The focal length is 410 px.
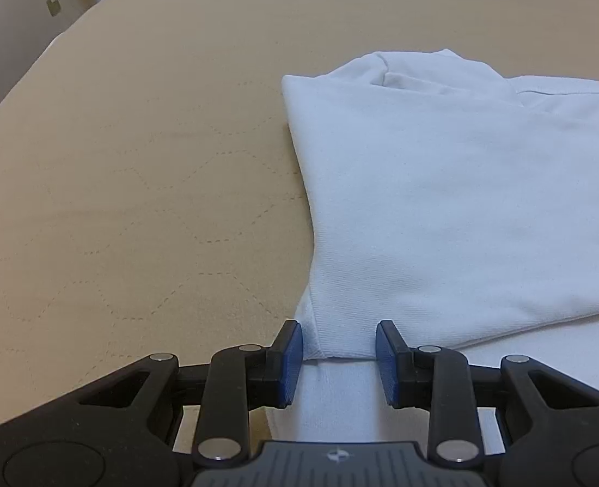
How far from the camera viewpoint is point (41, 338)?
199 mm

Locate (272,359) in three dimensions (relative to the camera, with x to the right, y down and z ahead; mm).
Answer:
(-8, 32, 109)

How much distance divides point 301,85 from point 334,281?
0.132 metres

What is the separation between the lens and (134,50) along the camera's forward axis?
42.2cm

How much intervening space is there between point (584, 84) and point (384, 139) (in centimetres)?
21.5

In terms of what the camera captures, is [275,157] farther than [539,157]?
Yes

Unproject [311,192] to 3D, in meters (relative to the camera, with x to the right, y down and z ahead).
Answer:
(0.006, -0.026, 0.202)

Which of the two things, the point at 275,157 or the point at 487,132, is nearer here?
the point at 487,132

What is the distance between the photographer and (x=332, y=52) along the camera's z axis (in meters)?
0.336

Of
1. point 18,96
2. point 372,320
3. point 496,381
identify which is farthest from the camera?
point 18,96

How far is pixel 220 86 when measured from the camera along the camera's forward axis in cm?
32.6

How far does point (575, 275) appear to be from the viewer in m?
0.155

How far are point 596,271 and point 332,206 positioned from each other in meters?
0.133

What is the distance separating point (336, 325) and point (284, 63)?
0.258 meters

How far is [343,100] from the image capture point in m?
0.230

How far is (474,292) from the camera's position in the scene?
0.524 feet

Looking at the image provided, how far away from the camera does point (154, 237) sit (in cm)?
23.1

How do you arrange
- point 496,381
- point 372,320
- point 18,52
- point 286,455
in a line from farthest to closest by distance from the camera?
point 18,52, point 372,320, point 496,381, point 286,455

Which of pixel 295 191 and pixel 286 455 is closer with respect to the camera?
pixel 286 455

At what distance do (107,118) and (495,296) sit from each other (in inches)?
13.38

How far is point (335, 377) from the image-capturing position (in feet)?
0.502

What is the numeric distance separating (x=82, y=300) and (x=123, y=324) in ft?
0.123

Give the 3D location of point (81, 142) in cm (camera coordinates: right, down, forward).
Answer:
(-19.4, -8.6, 31.4)
